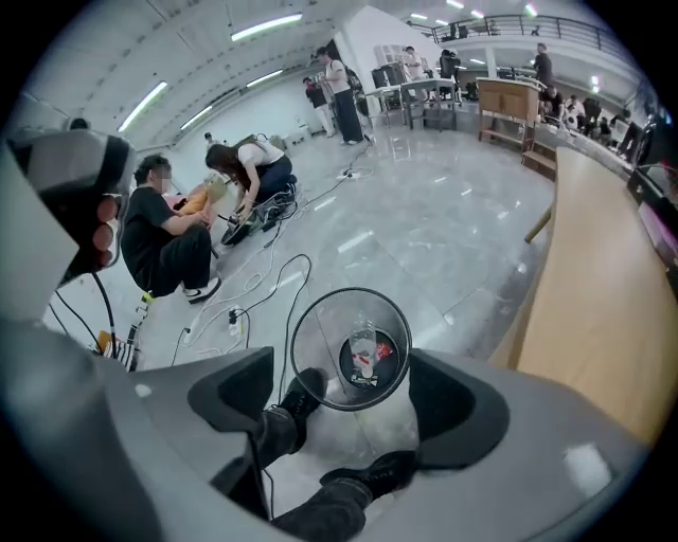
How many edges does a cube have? Twelve edges
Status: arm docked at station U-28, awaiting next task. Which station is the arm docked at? The arm is docked at station U-28.
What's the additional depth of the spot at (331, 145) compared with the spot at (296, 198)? 117.6 centimeters
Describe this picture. A fisheye view of a large bright room with a shiny grey floor shows a round bin between gripper jaws, cables on the floor, two people crouching on the left, and others standing near tables in the background.
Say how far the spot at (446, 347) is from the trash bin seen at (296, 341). 44.8 centimeters
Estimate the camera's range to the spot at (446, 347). 42.1 centimeters
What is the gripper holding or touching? The gripper's jaws are at the rim of a round, dark-rimmed bin with some litter inside.
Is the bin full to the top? No, there are only a few items at the bottom of it.
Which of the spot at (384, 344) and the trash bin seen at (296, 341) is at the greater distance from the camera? The spot at (384, 344)
